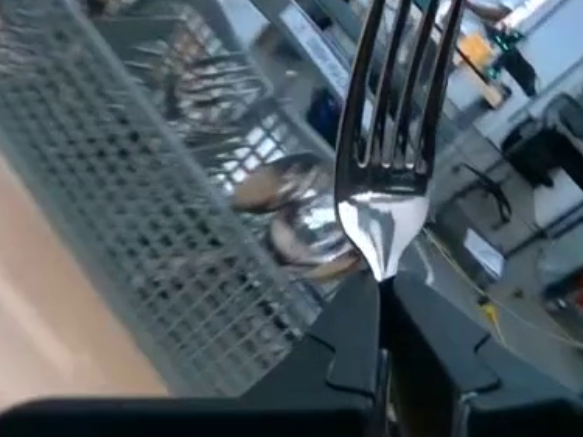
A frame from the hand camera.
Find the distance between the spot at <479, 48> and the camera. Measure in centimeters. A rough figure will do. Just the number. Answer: 280
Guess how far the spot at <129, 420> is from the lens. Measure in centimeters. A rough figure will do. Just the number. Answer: 3
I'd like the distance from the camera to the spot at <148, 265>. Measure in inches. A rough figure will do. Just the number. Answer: 12
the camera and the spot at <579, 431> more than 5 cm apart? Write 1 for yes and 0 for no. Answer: 0
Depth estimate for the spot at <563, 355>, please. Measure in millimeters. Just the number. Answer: 3262
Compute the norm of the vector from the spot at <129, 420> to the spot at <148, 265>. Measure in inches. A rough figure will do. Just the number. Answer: 11
